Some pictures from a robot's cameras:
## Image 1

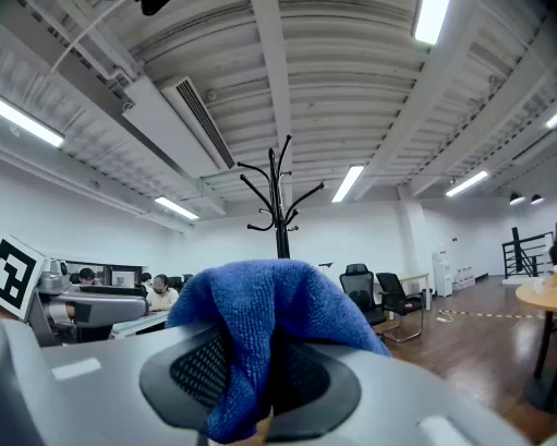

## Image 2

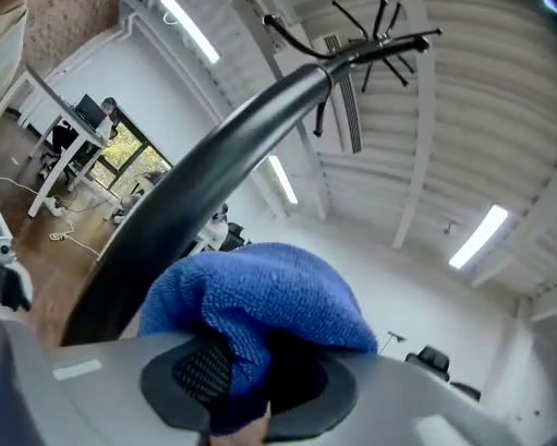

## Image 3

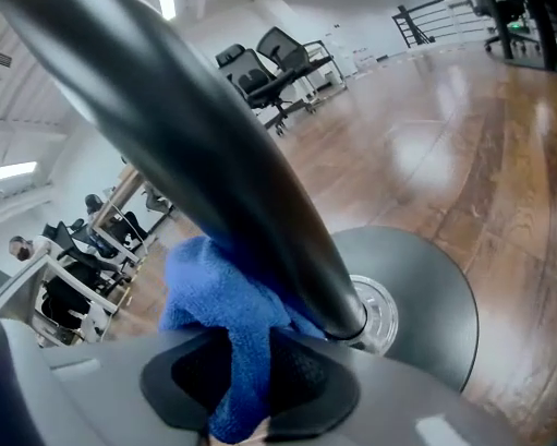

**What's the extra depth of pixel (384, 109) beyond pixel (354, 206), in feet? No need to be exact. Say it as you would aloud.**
One foot

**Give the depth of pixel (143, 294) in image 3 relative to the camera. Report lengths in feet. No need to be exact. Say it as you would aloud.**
Two feet

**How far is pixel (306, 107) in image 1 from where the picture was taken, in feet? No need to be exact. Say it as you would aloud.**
Six feet

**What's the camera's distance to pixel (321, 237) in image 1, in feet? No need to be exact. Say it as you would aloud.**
Twelve feet

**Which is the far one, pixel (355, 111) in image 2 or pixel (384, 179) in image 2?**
Pixel (384, 179) in image 2

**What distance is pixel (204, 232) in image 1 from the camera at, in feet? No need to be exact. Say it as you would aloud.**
Thirteen feet

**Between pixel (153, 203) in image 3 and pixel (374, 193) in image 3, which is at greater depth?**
Pixel (153, 203) in image 3

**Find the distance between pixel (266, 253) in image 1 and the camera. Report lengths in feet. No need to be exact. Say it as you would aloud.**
Thirteen feet

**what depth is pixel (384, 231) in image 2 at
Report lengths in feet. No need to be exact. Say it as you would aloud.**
Ten feet

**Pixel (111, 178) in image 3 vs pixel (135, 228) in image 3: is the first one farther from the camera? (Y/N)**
Y

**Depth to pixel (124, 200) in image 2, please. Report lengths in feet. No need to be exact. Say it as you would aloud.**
Five feet

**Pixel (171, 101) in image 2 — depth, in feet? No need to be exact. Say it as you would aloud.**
Eight feet

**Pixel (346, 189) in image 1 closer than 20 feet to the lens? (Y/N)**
Y

